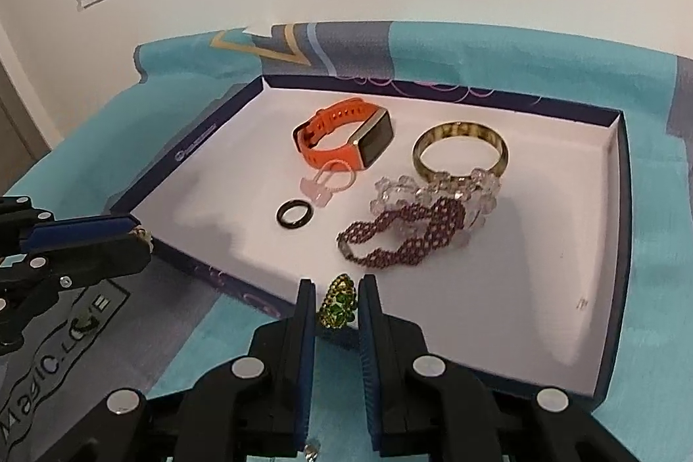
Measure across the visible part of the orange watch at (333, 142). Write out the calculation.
Real span ~ 6.3 cm
Endpoints: (302, 155), (390, 120)
Apparent span = sqrt((390 - 302)**2 + (155 - 120)**2) = 95 px
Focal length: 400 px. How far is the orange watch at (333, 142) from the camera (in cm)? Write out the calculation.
Depth = focal length * real span / apparent span = 400 * 6.3 / 95 = 26.5 cm
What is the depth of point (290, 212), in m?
0.251
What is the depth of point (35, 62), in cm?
93.3
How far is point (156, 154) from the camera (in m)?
0.355
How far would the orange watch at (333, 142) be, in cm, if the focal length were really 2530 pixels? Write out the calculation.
Depth = focal length * real span / apparent span = 2530 * 6.3 / 95 = 167.8 cm
